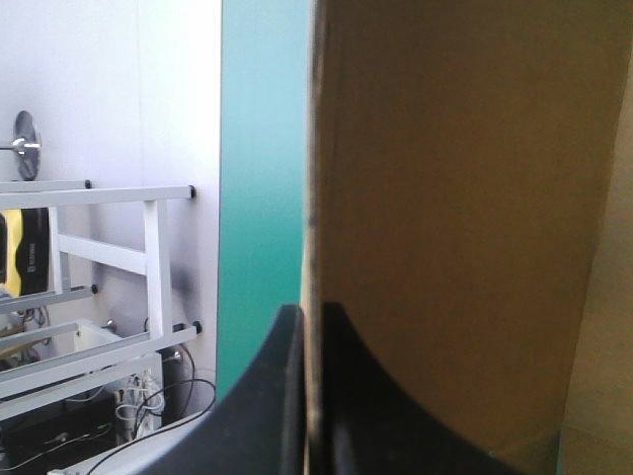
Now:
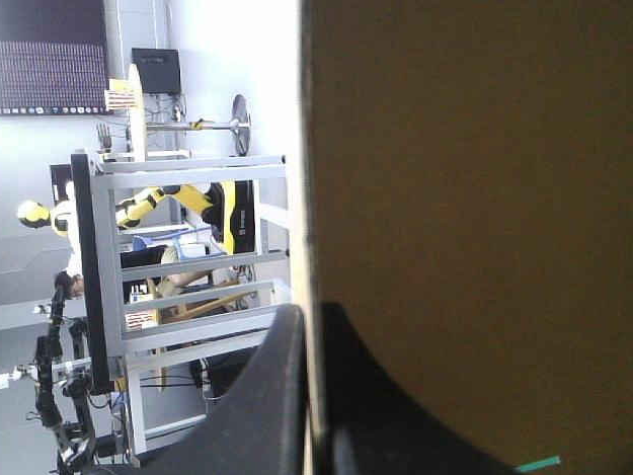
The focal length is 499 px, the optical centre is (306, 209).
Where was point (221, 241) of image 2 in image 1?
[2, 281]
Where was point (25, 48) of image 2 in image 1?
out of view
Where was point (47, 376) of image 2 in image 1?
out of view
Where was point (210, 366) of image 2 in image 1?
[4, 430]
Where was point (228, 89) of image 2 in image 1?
[9, 104]
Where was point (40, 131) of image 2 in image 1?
out of view
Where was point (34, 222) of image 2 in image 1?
out of view
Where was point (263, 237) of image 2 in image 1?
[64, 273]
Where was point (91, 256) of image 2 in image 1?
out of view
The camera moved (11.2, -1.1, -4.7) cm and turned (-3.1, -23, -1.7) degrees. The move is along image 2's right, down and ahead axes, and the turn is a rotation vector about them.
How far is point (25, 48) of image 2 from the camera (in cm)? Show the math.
In image 1: out of view, so can't triangulate
Depth by eye ~ 502.0 cm
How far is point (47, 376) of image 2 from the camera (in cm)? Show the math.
In image 1: out of view, so can't triangulate
Depth by eye ~ 182.1 cm
